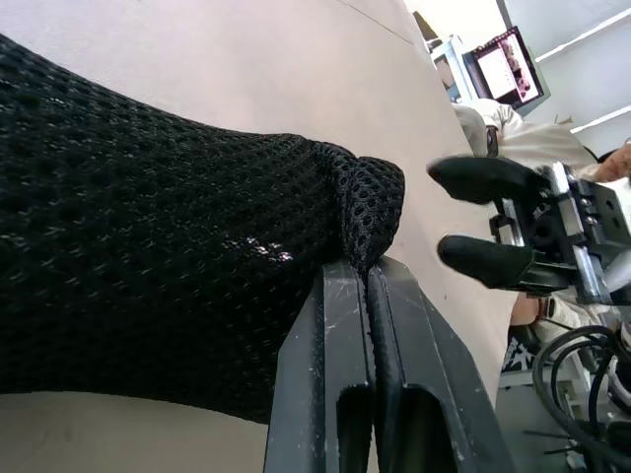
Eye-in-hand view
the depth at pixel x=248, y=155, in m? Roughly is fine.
roughly 0.10 meters
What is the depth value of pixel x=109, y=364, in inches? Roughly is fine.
roughly 3 inches
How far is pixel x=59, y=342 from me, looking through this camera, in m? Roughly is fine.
roughly 0.07 meters
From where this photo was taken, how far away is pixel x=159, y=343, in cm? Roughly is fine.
roughly 8 centimeters
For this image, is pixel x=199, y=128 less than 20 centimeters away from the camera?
yes
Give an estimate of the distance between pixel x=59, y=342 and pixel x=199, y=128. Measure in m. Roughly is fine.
roughly 0.06 meters
